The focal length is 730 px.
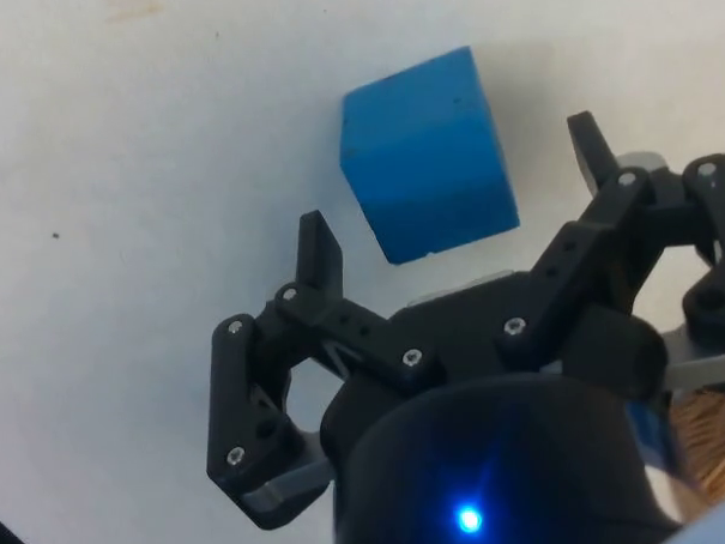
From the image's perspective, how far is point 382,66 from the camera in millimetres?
271

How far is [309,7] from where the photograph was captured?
0.259 m

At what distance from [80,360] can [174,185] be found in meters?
0.126

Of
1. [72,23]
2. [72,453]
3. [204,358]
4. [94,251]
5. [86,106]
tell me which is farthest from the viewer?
[72,453]

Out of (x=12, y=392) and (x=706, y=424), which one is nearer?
(x=706, y=424)

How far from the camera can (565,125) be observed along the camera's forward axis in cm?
28.5

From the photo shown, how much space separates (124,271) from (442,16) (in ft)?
0.599

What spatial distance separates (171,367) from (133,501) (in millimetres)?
131

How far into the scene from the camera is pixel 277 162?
0.298m

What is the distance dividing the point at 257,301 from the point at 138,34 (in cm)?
13.2

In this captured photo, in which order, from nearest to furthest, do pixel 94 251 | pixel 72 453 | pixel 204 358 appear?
pixel 94 251, pixel 204 358, pixel 72 453

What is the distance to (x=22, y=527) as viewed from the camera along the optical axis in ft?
1.582

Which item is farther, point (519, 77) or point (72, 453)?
point (72, 453)

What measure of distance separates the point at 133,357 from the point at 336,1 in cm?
21.1

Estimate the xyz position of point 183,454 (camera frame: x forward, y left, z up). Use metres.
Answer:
(0.424, 0.104, -0.106)

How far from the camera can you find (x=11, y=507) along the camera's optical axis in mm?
467

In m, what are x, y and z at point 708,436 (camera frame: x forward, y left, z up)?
(0.336, -0.158, -0.075)

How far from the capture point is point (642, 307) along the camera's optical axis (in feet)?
1.122

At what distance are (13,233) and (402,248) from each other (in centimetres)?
18.1

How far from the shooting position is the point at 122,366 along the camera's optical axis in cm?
37.8

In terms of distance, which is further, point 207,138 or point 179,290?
point 179,290

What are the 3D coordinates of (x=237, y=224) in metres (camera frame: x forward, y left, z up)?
(0.319, 0.055, 0.021)

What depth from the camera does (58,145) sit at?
0.297m
